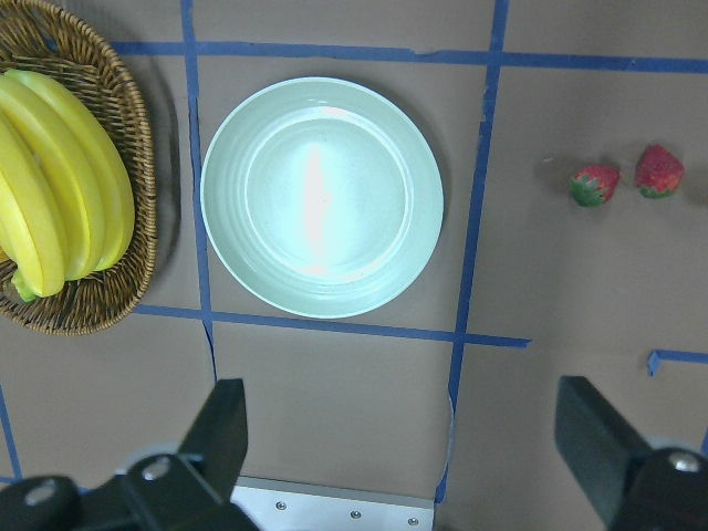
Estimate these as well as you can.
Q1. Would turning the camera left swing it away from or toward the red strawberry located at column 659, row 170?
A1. away from

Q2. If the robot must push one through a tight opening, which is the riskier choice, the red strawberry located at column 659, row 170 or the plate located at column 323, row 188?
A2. the plate

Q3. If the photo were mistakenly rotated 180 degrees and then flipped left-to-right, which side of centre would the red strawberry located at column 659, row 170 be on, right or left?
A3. right

